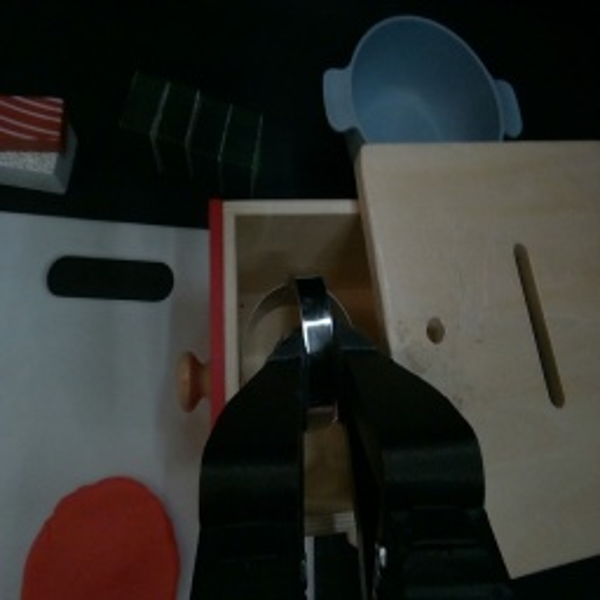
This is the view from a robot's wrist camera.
Along the camera's viewing axis, the surface at (249,493) is seventy millimetres out.
The distance of the surface at (418,483) from the surface at (249,493) is about thirty-three millimetres.
Along the camera's viewing axis, the surface at (247,563) is sixty-six millimetres out.
The distance from the camera to the surface at (418,483) comes out to seventy-one millimetres.
The distance from the camera to the surface at (434,441) is seventy-three millimetres.
The surface at (326,373) is more remote from the camera than the surface at (212,476) by fifty millimetres.
From the viewpoint of this photo, the surface at (296,472) is seventy millimetres away.
